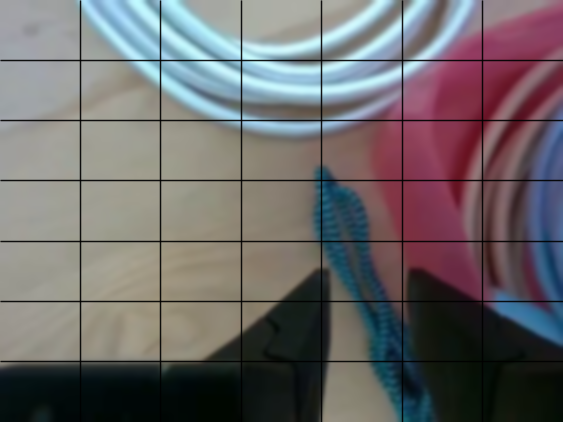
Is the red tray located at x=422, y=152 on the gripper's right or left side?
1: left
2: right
2
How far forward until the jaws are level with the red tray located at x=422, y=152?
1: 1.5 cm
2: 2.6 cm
2
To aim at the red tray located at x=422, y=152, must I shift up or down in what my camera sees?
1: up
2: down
1
